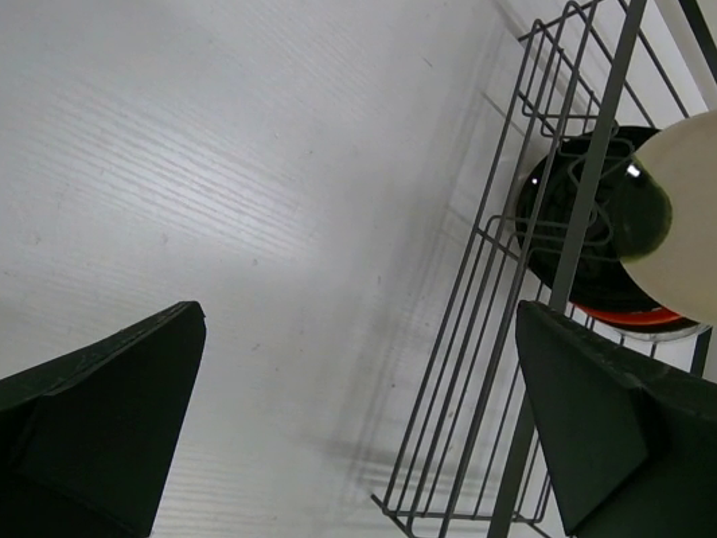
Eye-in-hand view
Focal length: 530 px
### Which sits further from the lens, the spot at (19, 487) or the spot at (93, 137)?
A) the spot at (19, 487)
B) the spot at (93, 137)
B

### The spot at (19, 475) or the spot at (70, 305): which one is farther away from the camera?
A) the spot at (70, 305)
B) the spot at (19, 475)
A

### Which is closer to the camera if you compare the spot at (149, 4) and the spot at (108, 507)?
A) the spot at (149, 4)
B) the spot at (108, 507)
B

